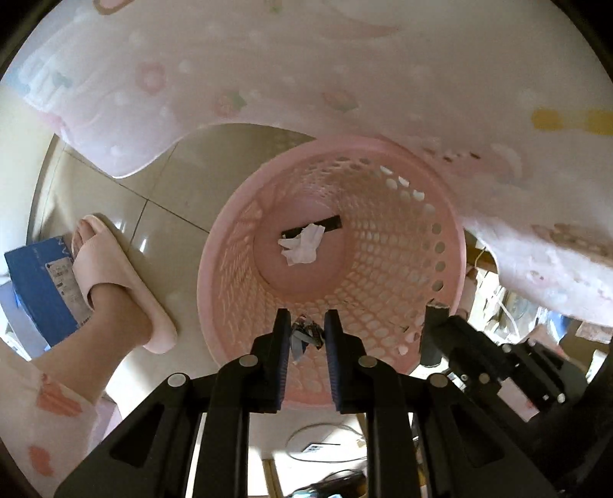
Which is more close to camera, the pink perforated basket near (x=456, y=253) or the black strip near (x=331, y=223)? the pink perforated basket
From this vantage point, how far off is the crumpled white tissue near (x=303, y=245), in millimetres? 361mm
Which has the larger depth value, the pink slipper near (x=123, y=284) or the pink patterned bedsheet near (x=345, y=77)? the pink slipper
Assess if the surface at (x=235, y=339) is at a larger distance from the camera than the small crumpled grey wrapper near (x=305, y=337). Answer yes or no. yes
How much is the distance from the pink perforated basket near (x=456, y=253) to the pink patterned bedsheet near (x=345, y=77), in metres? 0.19m
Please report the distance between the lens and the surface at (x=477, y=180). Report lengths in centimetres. 11cm
